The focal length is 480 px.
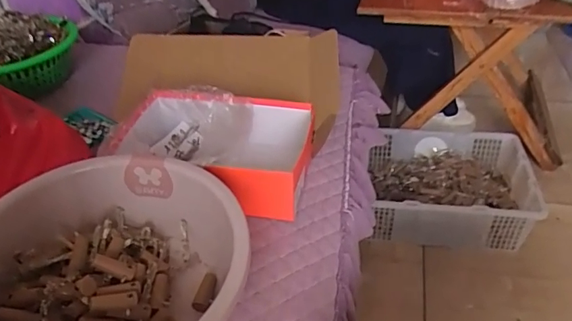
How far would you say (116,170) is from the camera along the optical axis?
681 mm

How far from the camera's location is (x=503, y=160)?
1310 mm

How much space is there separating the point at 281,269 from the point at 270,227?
0.08 m

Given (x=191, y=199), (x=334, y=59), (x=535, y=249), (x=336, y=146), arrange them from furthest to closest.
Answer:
1. (x=535, y=249)
2. (x=334, y=59)
3. (x=336, y=146)
4. (x=191, y=199)

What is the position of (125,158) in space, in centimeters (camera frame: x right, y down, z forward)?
(-22.4, -0.3, 67.3)

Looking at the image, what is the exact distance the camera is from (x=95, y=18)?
1269mm

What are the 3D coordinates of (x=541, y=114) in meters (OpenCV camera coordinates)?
(0.804, -0.143, 1.519)

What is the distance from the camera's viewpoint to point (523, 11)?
3.460ft

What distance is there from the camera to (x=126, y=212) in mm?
700

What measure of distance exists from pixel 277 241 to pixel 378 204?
540 millimetres

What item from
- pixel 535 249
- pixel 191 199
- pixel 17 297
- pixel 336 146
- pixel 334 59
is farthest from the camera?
pixel 535 249

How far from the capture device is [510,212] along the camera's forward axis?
44.58 inches

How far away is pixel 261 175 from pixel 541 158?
1050 mm

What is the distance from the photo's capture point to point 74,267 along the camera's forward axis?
23.53 inches

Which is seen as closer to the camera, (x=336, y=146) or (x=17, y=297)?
(x=17, y=297)

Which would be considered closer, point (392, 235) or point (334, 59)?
point (334, 59)

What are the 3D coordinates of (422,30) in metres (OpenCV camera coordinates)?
(0.346, -0.329, 1.226)

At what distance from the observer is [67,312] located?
540mm

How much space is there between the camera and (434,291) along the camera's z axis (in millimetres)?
1149

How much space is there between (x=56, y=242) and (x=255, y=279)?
0.26 m

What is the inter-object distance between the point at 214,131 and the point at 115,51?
53.2 centimetres

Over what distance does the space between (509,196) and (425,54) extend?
0.43 m
